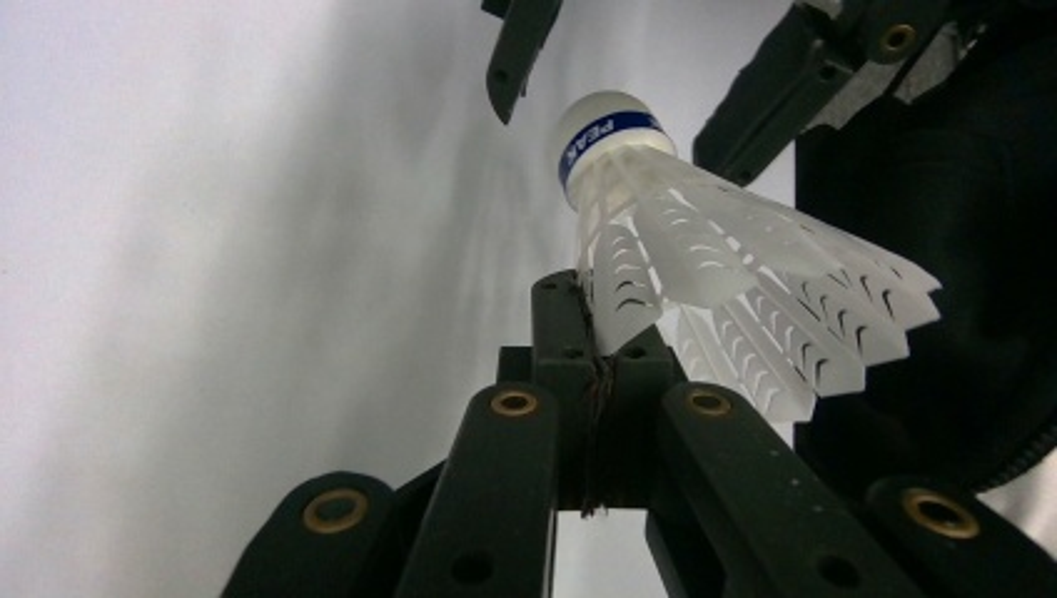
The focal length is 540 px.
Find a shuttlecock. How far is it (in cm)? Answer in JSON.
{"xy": [696, 272], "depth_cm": 7.6}
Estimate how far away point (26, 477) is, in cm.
15.1
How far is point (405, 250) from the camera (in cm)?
18.7
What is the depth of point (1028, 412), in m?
0.172
